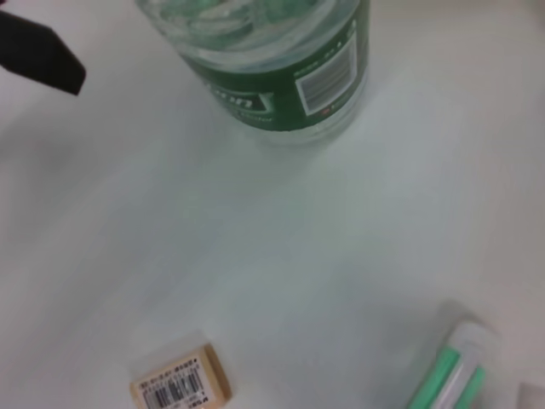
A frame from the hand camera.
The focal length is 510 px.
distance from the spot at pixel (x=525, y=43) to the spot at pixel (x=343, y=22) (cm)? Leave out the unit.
11
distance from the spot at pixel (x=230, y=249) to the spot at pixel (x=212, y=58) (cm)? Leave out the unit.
10
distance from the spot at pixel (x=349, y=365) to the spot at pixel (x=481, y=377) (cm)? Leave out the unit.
5
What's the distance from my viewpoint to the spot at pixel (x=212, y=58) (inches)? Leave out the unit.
5
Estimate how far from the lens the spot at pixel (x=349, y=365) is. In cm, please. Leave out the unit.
19
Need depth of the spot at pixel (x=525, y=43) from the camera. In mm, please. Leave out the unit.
201
